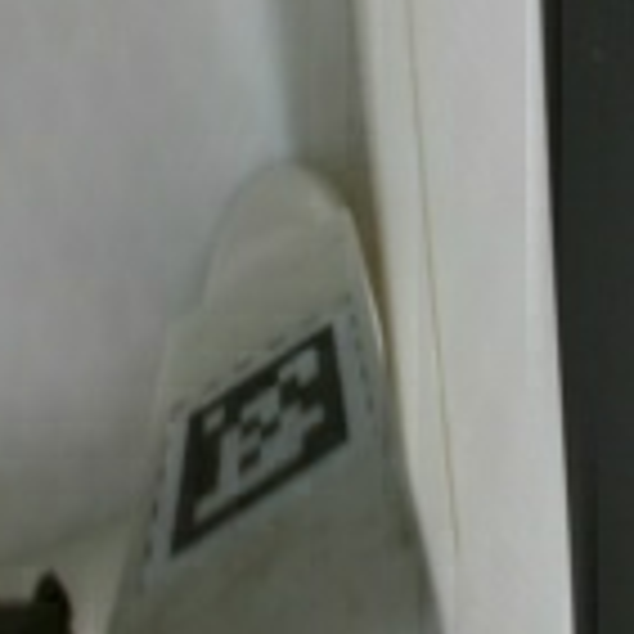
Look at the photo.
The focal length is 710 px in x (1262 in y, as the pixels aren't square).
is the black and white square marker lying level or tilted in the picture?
it's tilted, with its right side higher than its left.
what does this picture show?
a blurry close-up of a pale, round-tipped piece with a black and white square-patterned marker on it, next to white surfaces and a dark strip on the right.
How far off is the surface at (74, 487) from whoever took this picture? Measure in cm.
14.7 cm
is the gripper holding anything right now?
i can't see anything clearly held, just a pale rounded piece with a marker on it close to a white surface.
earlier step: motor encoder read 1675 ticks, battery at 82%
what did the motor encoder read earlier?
it read 1675 ticks.
